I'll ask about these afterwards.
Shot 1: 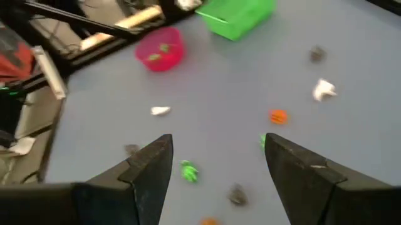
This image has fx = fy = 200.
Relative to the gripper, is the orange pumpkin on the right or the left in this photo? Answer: right
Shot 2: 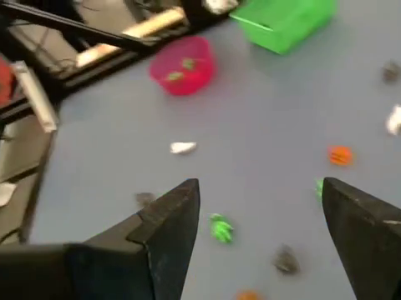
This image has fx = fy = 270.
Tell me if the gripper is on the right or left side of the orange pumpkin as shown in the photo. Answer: left
